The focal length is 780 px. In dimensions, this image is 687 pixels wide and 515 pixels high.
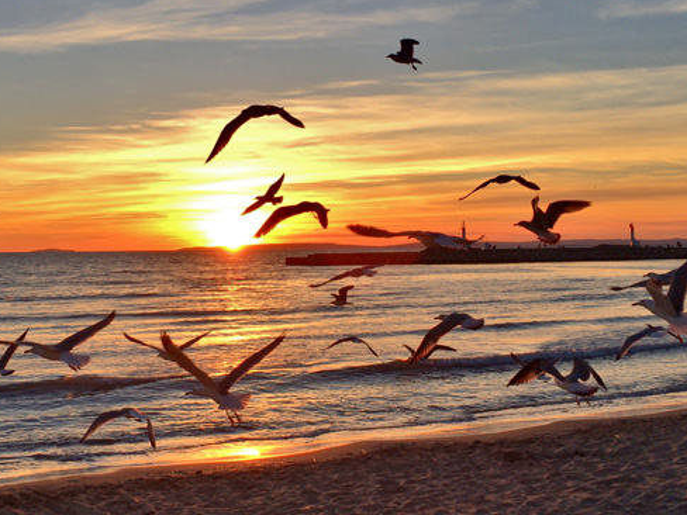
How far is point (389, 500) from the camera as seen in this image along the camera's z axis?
9.94 meters

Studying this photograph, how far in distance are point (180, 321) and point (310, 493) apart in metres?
31.6

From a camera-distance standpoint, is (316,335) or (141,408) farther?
(316,335)

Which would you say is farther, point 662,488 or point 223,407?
point 662,488

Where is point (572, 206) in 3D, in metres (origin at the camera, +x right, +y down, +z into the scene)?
(1.89, -0.43, 6.52)

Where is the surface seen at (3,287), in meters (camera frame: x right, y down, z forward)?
(-31.58, 2.83, 71.70)

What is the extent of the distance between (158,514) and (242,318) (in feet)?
106

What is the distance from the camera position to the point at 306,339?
29781 mm

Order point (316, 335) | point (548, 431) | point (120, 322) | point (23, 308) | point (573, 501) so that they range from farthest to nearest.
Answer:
point (23, 308) → point (120, 322) → point (316, 335) → point (548, 431) → point (573, 501)

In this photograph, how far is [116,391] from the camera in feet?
62.1

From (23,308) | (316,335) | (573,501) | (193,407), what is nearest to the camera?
(573,501)

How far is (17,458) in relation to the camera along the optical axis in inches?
504

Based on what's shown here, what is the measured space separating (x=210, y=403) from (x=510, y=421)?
646cm

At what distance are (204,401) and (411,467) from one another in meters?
7.23

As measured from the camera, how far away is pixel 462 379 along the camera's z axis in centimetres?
2044

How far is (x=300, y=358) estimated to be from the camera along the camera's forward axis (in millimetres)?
24654

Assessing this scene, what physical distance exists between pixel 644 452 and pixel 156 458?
7.53 meters

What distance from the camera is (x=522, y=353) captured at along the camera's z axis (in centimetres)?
2500

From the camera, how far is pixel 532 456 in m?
12.0

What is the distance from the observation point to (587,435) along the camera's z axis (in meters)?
13.3

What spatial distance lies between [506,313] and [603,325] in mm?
7104

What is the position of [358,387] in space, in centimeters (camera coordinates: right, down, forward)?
(36, 321, 1943)
